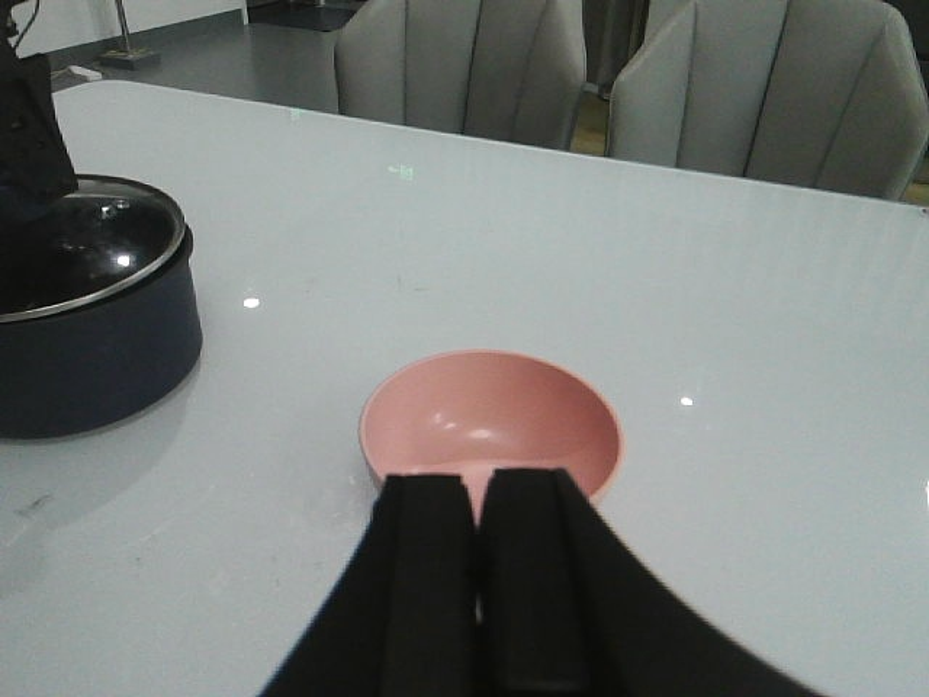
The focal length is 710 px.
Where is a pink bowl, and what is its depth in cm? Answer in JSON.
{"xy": [469, 414], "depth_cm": 41.3}
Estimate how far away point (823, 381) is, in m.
0.51
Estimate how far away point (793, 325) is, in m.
0.57
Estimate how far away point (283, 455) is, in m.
0.43
